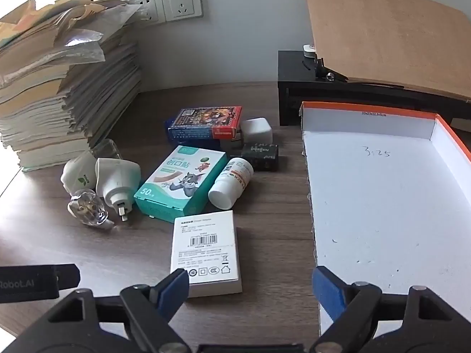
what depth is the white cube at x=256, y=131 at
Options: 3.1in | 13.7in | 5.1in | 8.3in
13.7in
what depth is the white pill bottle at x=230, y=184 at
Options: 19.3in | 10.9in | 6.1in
10.9in
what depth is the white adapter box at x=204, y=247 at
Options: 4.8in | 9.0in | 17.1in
9.0in
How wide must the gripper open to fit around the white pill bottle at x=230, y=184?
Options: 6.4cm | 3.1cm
3.1cm
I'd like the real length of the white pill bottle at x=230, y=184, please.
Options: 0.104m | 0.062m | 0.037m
0.062m
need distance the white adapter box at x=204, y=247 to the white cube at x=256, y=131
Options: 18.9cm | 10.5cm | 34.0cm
18.9cm
